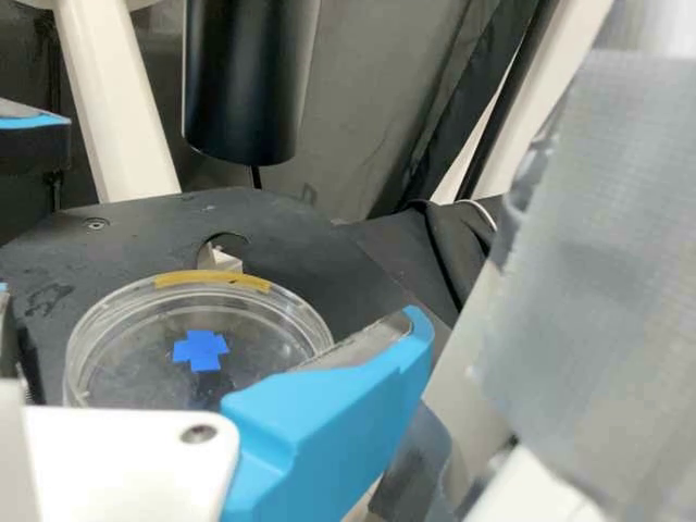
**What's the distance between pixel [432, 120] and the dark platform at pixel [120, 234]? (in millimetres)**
around 915 mm

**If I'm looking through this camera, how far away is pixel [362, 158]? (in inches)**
around 41.5 in

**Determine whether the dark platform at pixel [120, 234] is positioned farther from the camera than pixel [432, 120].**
no

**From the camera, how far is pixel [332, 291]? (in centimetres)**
around 26.2 cm

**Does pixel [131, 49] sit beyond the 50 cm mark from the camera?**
no

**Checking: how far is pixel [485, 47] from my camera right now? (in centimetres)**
around 99.4 cm

